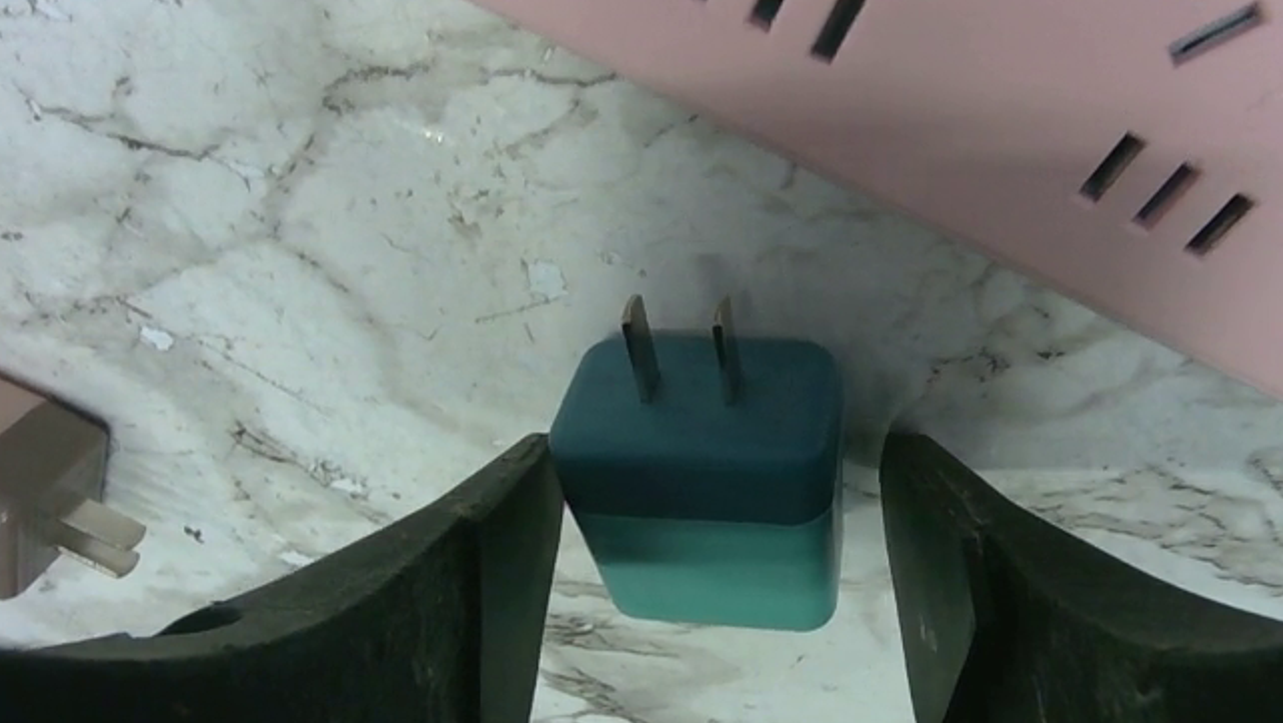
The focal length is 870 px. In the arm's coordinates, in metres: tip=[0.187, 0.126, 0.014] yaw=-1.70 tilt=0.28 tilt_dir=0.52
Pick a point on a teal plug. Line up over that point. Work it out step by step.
Teal plug: at (697, 427)
Spot straight below the gripper: (725, 451)
Offset right in the picture: about 0.000 m
Offset up in the picture: about 0.021 m
Picture right, in the arm's axes = (cos(yaw), sin(yaw)) = (cos(-1.70), sin(-1.70)) = (-0.129, -0.992)
Picture up, in the arm's axes = (-sin(yaw), cos(yaw)) = (0.992, -0.129)
Move = offset right * picture right + offset up * picture up = 0.000 * (-0.129, -0.992) + 0.021 * (0.992, -0.129) = (0.021, -0.003) m
New position = tip + move = (0.187, 0.126) + (0.021, -0.003) = (0.208, 0.123) m
Length of the move = sqrt(0.021^2 + (-0.003)^2) = 0.021 m
Lined up already (within 0.02 m)? 0.021 >= 0.02, so no
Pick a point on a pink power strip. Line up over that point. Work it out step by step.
Pink power strip: at (1185, 73)
Spot straight below the gripper: (725, 451)
Offset right in the picture: about 0.048 m
Offset up in the picture: about 0.079 m
Picture right, in the arm's axes = (cos(yaw), sin(yaw)) = (cos(-1.70), sin(-1.70)) = (-0.129, -0.992)
Picture up, in the arm's axes = (-sin(yaw), cos(yaw)) = (0.992, -0.129)
Move = offset right * picture right + offset up * picture up = 0.048 * (-0.129, -0.992) + 0.079 * (0.992, -0.129) = (0.072, -0.058) m
New position = tip + move = (0.187, 0.126) + (0.072, -0.058) = (0.259, 0.068) m
Length of the move = sqrt(0.072^2 + (-0.058)^2) = 0.092 m
Lined up already (within 0.02 m)? 0.092 >= 0.02, so no
